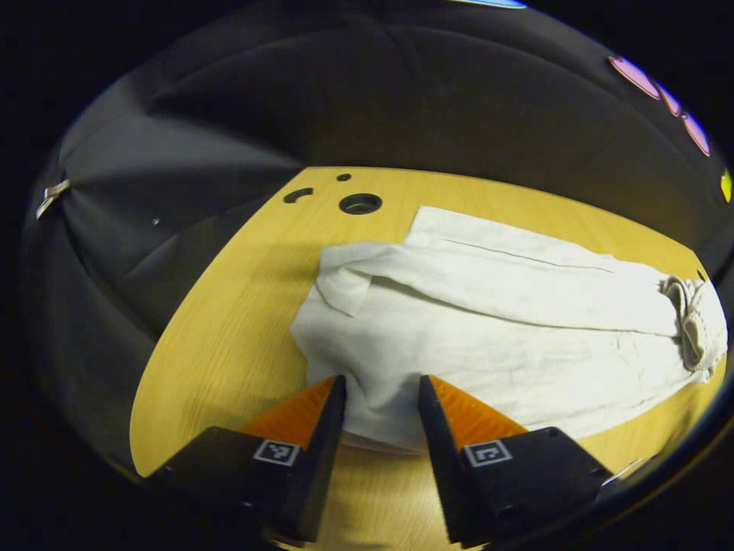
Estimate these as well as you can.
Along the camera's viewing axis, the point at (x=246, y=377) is 15.0 cm out.
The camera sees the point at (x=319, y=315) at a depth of 17.3 cm.
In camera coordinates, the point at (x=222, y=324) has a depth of 18.4 cm.
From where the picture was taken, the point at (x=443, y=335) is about 15.5 cm away.
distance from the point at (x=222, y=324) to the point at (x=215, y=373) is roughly 5.0 cm
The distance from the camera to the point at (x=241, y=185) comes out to 35.5 cm.
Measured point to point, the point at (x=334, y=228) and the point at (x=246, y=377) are 18.8 cm apart.
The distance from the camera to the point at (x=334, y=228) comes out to 26.1 cm.
